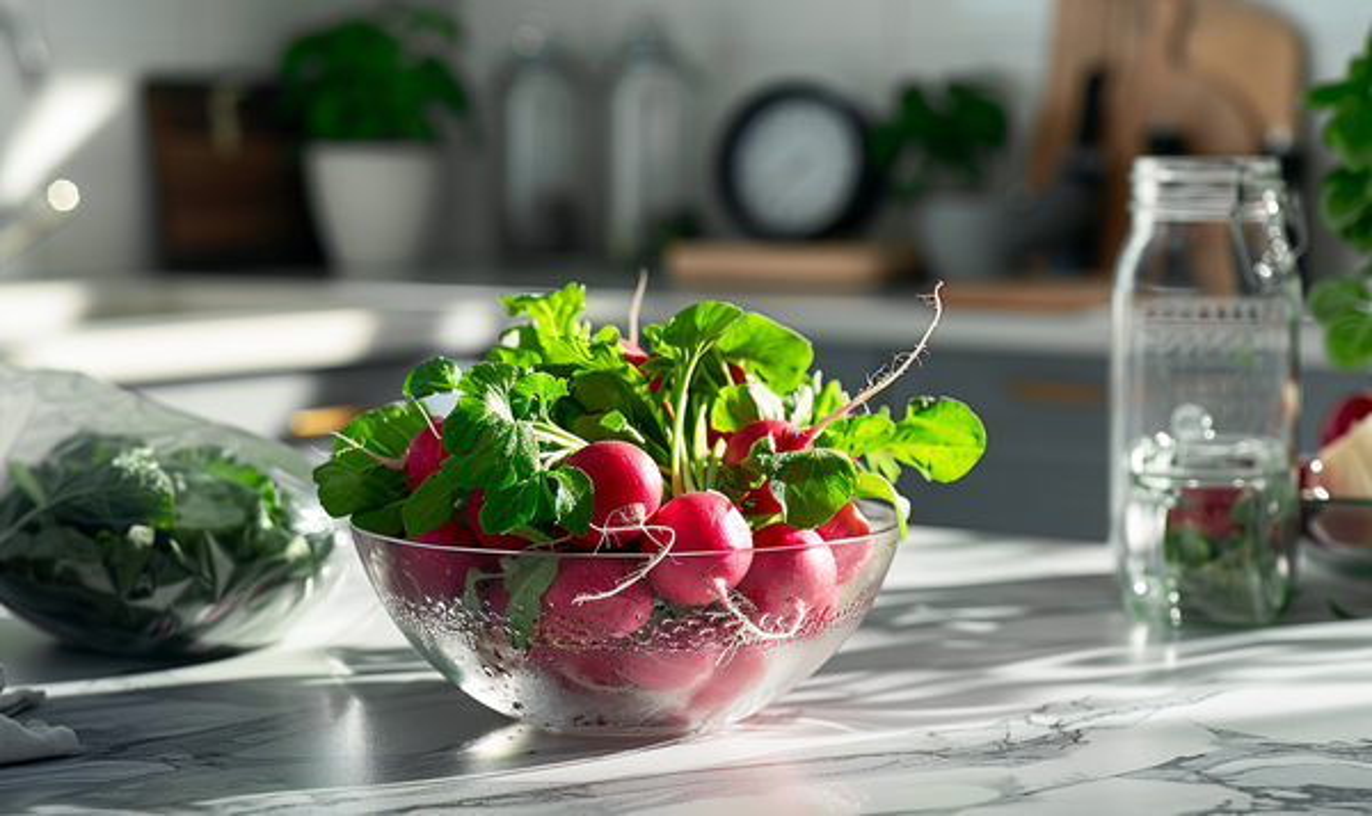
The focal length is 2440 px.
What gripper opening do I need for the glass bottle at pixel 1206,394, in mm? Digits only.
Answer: 81
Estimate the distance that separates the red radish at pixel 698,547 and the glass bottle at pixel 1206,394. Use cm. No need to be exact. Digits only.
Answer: 37
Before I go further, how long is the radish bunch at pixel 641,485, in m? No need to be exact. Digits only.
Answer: 0.22
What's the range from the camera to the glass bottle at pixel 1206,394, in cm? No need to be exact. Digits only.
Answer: 110
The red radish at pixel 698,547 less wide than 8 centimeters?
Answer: yes
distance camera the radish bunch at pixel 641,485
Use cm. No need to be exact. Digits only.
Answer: 82
